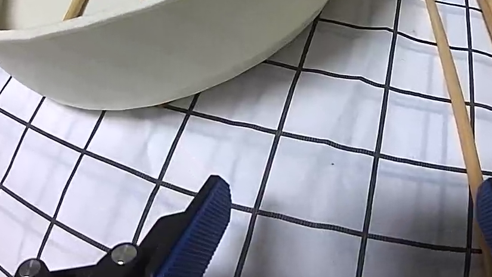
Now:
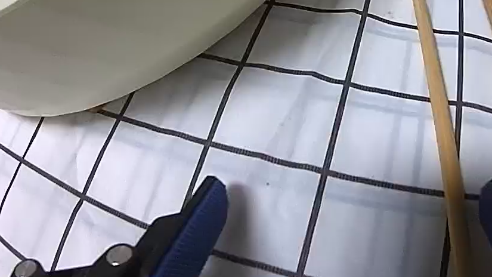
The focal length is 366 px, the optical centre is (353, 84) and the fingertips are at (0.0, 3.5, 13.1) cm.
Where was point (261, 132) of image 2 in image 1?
[323, 124]
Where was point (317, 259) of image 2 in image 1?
[376, 220]
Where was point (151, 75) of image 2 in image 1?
[219, 78]
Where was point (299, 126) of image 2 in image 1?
[353, 120]
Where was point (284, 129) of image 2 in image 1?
[342, 122]
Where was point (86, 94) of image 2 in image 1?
[154, 93]
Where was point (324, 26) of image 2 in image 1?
[364, 40]
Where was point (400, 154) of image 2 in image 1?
[431, 141]
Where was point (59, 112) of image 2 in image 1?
[124, 107]
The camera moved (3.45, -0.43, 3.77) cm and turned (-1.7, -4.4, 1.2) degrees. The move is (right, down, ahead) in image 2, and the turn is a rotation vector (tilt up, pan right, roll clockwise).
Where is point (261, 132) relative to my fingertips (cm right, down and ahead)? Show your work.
Same point in image 1: (323, 124)
Lens distortion: small
Corrected for the turn = (323, 124) rotated by (1.7, 4.4, -1.2) degrees = (352, 113)
Parallax in x = 352 - 261 = 91 px
Pixels from centre = 352 - 353 = -1 px
Depth = (focal length · move right - pixels from centre · move ahead) / parallax = (366 · 3.45 - (-1) · 3.77) / 91 = (1262.7 - (-3.77)) / 91 = 1266.47 / 91 = 13.9 cm
Right of the camera ≈ -3.6 cm
Down from the camera ≈ 1.9 cm
From the fingertips = (right, down, depth) - fingertips = (-3.6, 1.9, 13.9) - (0.0, 3.5, 13.1) = (-3.6, -1.6, 0.8) cm
Between the fingers? maybe
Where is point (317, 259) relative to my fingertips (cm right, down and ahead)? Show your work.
Same point in image 1: (376, 220)
Lens distortion: large, but it has little effect on this depth
Corrected for the turn = (376, 220) rotated by (1.7, 4.4, -1.2) degrees = (407, 208)
Parallax in x = 407 - 317 = 90 px
Pixels from centre = 407 - 353 = 54 px
Depth = (focal length · move right - pixels from centre · move ahead) / parallax = (366 · 3.45 - 54 · 3.77) / 90 = (1262.7 - 203.58) / 90 = 1059.12 / 90 = 11.8 cm
Right of the camera ≈ -1.3 cm
Down from the camera ≈ 6.2 cm
From the fingertips = (right, down, depth) - fingertips = (-1.3, 6.2, 11.8) - (0.0, 3.5, 13.1) = (-1.3, 2.7, -1.3) cm
Between the fingers? no
